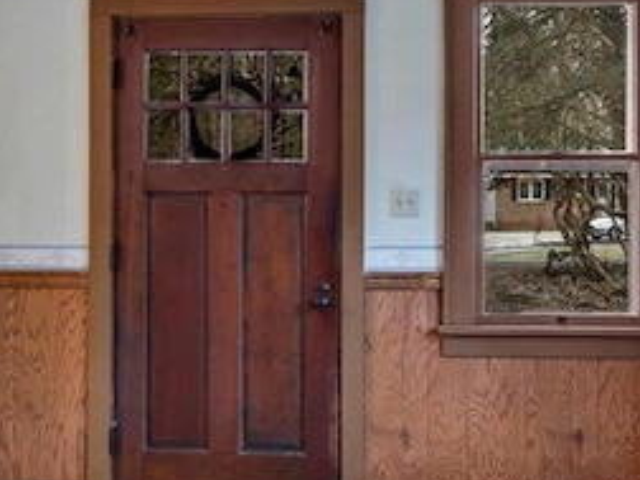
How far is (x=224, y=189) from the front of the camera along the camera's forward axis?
151 inches

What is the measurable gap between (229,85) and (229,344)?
109 centimetres

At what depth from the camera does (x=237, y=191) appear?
3.83 metres

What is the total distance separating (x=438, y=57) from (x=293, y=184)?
79cm

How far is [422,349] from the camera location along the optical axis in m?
3.81

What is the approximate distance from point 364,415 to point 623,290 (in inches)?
46.9

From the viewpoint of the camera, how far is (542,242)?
387 cm

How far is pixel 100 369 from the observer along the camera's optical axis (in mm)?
3830

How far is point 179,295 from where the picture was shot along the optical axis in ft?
12.7

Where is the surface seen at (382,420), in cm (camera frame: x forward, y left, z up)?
(382, -25, -74)

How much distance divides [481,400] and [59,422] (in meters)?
1.77

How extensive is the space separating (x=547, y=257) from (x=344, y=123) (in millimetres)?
1024

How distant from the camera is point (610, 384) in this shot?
3806 millimetres

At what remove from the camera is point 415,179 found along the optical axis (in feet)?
12.4

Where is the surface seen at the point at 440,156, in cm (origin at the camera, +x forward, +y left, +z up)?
(378, -49, 35)

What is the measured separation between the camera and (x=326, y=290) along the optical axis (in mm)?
3841

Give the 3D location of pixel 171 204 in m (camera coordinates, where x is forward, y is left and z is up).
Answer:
(3.84, 0.63, 0.15)

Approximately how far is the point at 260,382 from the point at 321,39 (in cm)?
146
